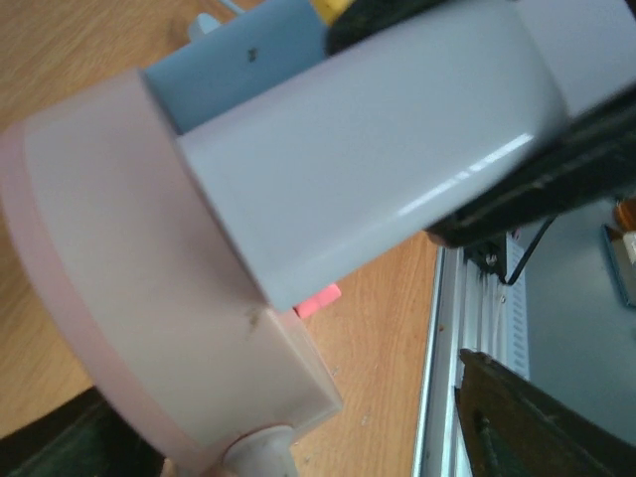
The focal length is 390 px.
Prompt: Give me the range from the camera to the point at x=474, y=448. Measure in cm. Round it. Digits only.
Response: 8

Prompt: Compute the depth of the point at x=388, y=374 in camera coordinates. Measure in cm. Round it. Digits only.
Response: 34

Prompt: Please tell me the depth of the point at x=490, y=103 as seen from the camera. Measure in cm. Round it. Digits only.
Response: 5

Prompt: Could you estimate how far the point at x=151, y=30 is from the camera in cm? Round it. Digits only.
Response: 33

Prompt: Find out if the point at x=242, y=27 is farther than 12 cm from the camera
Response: no

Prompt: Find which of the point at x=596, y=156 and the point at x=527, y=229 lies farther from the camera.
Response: point at x=527, y=229

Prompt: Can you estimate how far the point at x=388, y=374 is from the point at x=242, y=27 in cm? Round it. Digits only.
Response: 32

